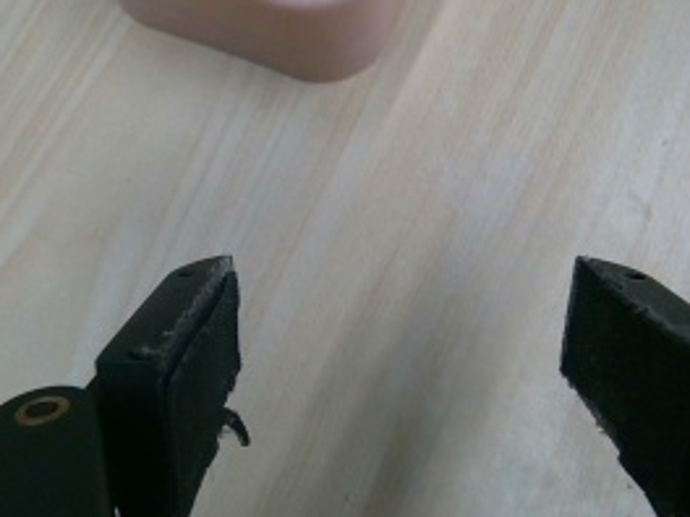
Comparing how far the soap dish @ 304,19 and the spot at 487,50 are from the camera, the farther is the spot at 487,50.
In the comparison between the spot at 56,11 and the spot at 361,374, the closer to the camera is the spot at 361,374.
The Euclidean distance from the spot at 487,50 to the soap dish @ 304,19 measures 2.2 in.
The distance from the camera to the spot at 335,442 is 5.7 in.
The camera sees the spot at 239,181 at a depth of 6.2 in.
